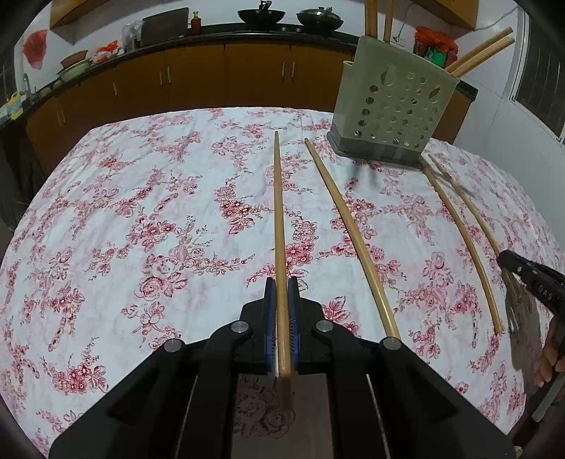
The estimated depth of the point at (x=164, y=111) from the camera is 1145 mm.
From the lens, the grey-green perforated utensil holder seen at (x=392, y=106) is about 186 mm away.
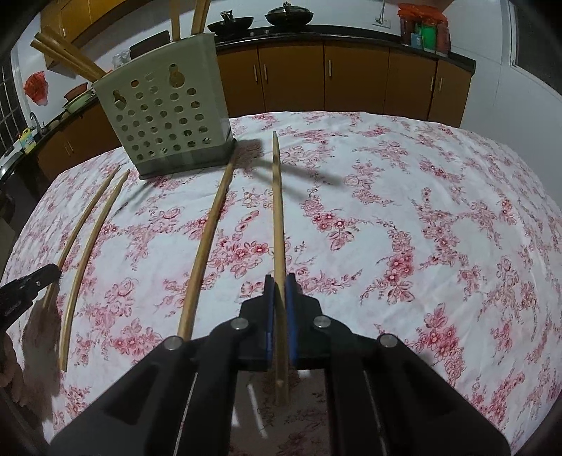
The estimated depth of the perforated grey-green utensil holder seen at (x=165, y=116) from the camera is 173 mm.
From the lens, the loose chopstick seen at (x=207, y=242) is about 156 mm away.
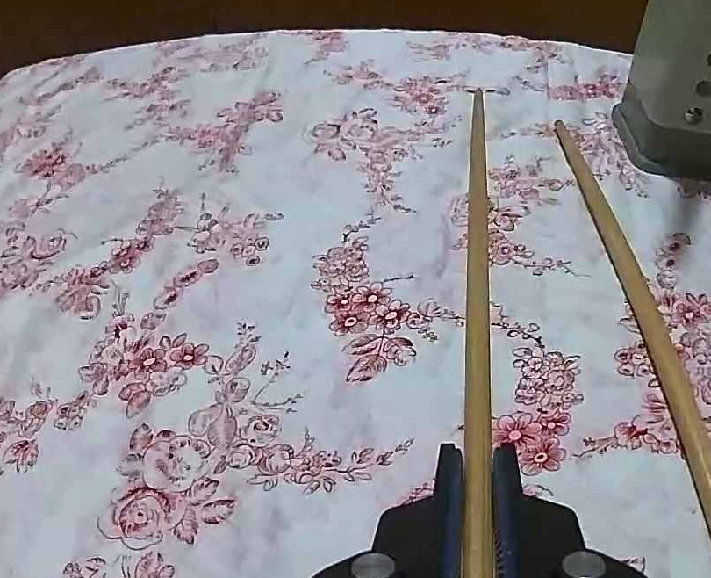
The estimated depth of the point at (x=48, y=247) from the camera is 197 mm.
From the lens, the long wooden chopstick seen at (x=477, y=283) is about 166 mm away.
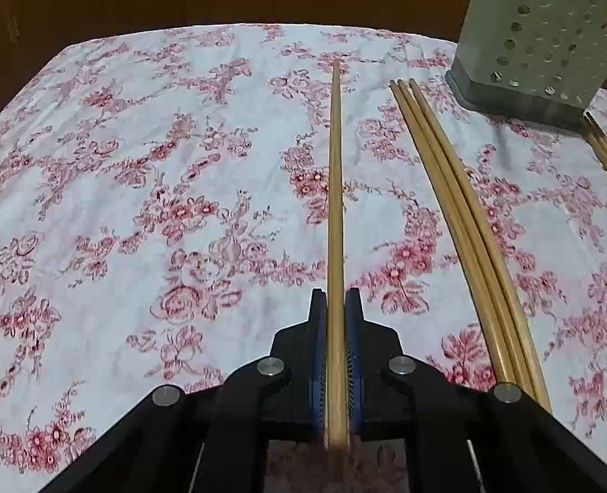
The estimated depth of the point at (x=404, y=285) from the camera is 139 mm.
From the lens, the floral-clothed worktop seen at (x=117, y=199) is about 162 mm away.
